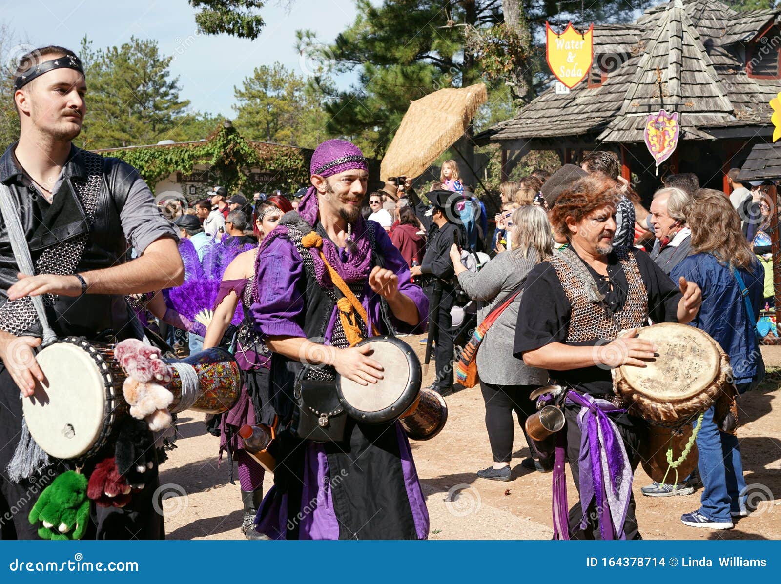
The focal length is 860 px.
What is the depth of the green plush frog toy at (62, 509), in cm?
260.9
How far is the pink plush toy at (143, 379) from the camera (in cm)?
253.1
